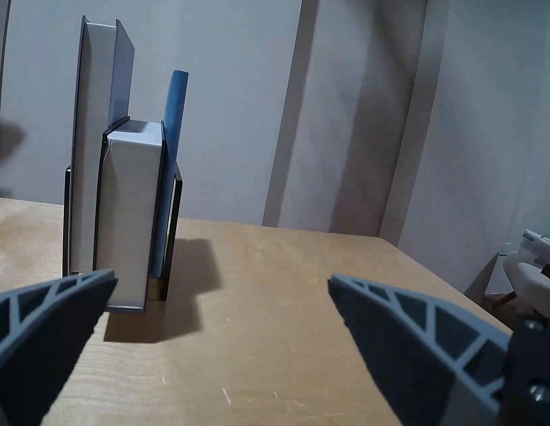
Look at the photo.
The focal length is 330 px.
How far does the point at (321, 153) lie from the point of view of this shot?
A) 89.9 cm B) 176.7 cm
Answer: B
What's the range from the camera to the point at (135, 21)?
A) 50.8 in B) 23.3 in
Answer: A
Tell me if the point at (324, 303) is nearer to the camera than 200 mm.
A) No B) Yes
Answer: A
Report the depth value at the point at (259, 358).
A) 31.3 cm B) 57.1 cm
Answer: A
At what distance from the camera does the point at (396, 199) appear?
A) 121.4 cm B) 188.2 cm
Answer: B
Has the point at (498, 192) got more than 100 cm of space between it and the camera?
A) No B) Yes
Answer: B
